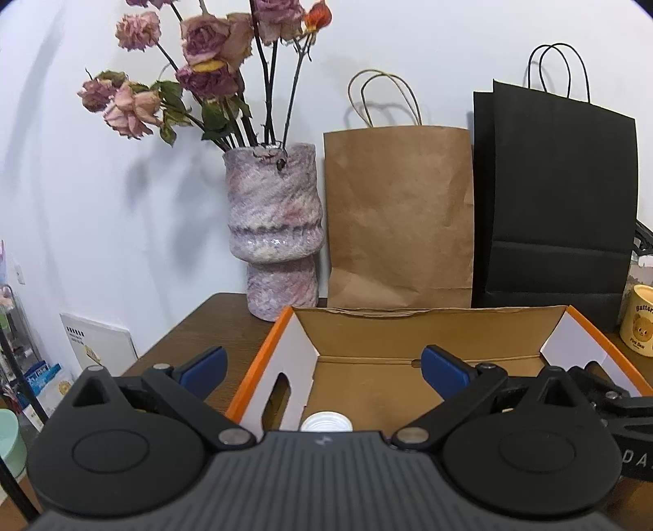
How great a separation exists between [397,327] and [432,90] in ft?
1.131

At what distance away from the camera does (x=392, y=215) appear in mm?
393

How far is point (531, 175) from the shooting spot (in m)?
0.294

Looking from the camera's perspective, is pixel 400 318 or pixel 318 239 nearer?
pixel 400 318

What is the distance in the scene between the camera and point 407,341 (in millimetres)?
317

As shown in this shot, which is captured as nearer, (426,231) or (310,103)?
(426,231)

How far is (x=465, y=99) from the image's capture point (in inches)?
14.45

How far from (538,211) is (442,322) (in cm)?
18.9

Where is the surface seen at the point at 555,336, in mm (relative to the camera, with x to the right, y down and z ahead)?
(273, 75, 278)

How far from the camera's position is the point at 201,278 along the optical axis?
0.577 meters

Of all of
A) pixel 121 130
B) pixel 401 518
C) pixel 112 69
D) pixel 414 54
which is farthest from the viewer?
pixel 112 69

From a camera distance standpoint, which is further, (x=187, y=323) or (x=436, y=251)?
(x=187, y=323)

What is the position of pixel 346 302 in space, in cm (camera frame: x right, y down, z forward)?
(3.2, 4.3, 43.9)

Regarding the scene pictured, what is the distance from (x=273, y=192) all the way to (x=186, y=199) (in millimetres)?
265

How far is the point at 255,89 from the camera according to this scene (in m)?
0.425

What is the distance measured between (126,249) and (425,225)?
635mm

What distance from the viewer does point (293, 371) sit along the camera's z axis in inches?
10.68

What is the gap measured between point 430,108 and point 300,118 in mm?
200

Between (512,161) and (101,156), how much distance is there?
0.795 meters

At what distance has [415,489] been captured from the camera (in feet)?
0.140

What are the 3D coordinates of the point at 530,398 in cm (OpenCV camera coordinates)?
(5.9, 3.6, 6.7)

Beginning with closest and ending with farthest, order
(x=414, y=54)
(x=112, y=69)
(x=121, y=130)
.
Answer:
(x=121, y=130)
(x=414, y=54)
(x=112, y=69)

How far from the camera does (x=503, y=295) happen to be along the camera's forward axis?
34.4 centimetres
